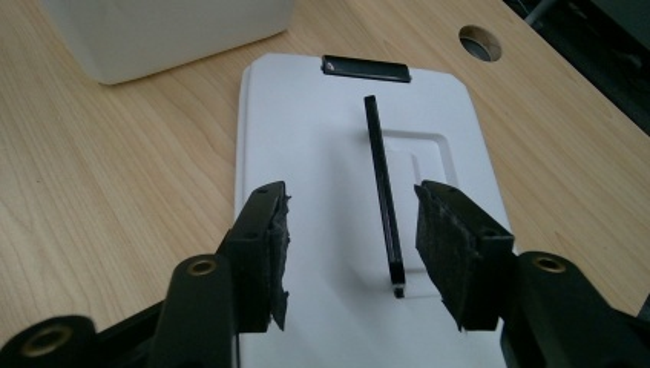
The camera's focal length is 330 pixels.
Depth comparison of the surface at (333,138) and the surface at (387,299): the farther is the surface at (333,138).
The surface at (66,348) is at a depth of fifty-three millimetres.
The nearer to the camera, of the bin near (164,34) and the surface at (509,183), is the bin near (164,34).
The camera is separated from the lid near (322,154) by two hundred thirteen millimetres.
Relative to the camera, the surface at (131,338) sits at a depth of sixty-two millimetres.
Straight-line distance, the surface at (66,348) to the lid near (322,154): one hundred seventy-one millimetres.
